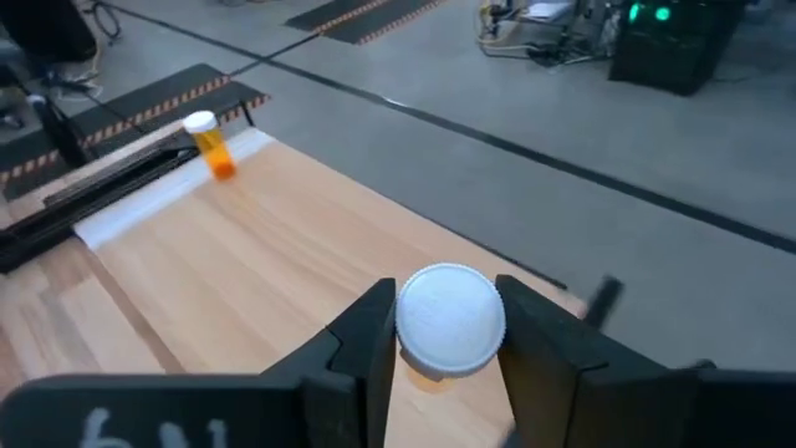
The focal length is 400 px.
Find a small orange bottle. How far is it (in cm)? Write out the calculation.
Position in the image: (200, 125)
Edges: (194, 113), (233, 174)
Size in the image = √((233 − 194)² + (174 − 113)²) = 72 px
True size ≈ 6.5 cm
Depth = focal length × true size / size in the image = 400 × 6.5 / 72 = 36.1 cm
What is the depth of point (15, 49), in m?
3.09
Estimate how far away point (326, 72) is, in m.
2.79
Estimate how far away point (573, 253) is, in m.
1.48
